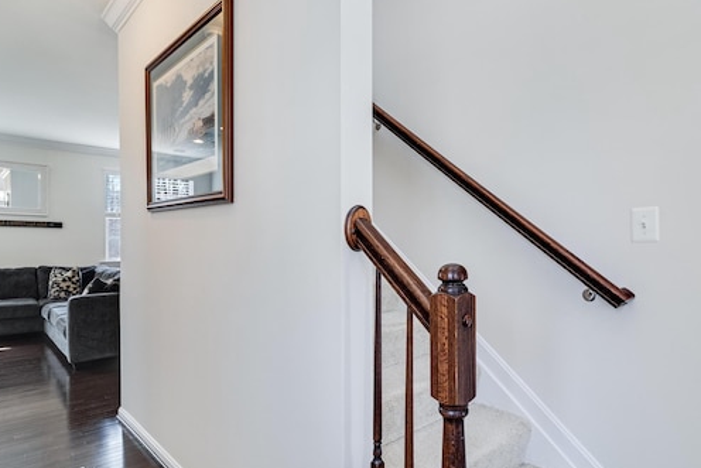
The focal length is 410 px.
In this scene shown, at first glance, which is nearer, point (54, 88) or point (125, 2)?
point (125, 2)

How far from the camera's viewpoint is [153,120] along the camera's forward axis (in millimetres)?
2224

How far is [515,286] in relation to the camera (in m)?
1.65

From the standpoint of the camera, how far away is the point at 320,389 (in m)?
1.12

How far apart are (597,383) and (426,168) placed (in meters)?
1.20

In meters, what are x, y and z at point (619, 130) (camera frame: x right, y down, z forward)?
(0.91, -0.34, 1.36)

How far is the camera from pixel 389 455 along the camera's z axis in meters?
1.28

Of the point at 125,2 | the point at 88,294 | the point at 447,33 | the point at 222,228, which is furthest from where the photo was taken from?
the point at 88,294

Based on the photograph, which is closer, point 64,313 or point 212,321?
point 212,321

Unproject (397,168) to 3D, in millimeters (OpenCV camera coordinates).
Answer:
(262, -350, 2255)

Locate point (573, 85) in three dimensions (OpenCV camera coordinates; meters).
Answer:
(0.81, -0.53, 1.49)

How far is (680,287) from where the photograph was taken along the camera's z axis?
1212 millimetres

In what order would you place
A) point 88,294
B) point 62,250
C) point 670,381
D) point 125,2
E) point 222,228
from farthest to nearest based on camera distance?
point 62,250, point 88,294, point 125,2, point 222,228, point 670,381

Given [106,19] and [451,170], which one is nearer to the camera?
[451,170]

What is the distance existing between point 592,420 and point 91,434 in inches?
104

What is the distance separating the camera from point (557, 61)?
1537mm

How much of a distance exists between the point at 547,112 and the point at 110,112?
4813 mm

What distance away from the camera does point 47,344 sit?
183 inches

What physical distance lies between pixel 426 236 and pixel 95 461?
6.70ft

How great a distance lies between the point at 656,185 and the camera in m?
1.27

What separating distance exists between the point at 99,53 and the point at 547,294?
3.61 metres

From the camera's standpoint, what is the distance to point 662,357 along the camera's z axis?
1237 mm

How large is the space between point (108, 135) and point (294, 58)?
5.57 m
